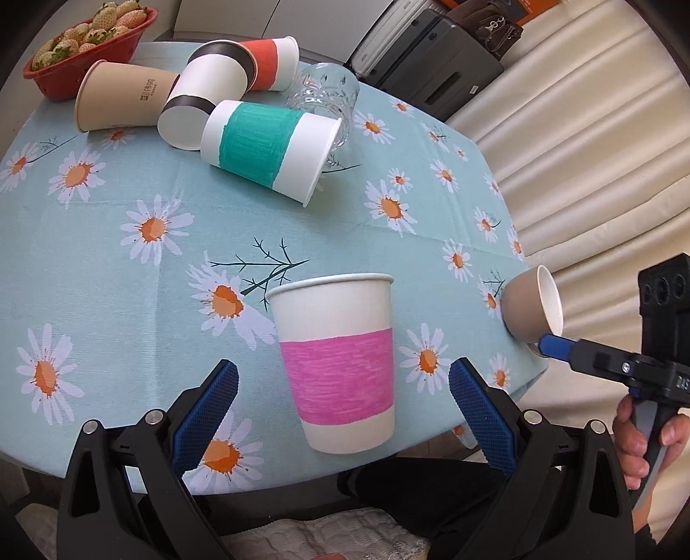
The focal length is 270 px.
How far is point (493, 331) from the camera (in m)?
0.299
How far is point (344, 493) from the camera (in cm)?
50.9
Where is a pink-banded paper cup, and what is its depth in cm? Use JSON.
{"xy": [334, 325], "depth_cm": 11.9}
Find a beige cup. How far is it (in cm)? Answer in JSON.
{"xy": [530, 300], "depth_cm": 26.8}
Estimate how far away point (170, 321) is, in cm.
14.0
